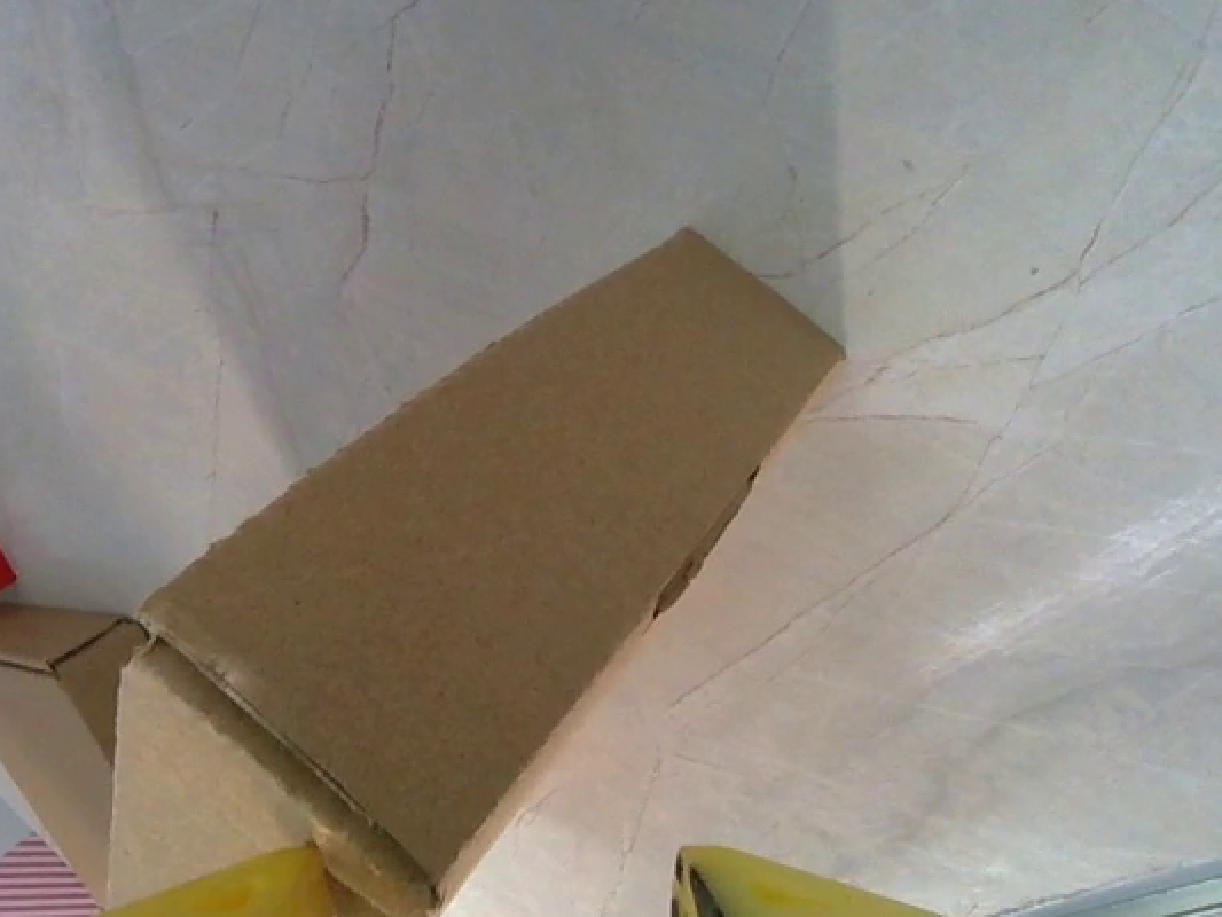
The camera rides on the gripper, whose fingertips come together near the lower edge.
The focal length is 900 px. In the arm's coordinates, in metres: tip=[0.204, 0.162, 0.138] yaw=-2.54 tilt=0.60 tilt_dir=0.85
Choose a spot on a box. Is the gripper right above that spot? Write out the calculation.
Box: at (363, 665)
Going straight down, the gripper lands at: (851, 420)
Gap right in the picture: about -0.018 m
Gap up in the picture: about 0.022 m (as if seen from straight overhead; perspective puts the point's pixel below the landing spot)
Picture right, in the arm's axes = (cos(yaw), sin(yaw)) = (cos(-2.54), sin(-2.54)) = (-0.824, -0.566)
Picture up, in the arm's axes = (-sin(yaw), cos(yaw)) = (0.566, -0.824)
Move = gap right * picture right + gap up * picture up = -0.018 * (-0.824, -0.566) + 0.022 * (0.566, -0.824) = (0.027, -0.008) m
Goal = tip + move = (0.204, 0.162) + (0.027, -0.008) = (0.231, 0.154) m
Distance to move = sqrt(0.027^2 + (-0.008)^2) = 0.028 m
Lined up (within 0.02 m)? 0.028 >= 0.02, so no
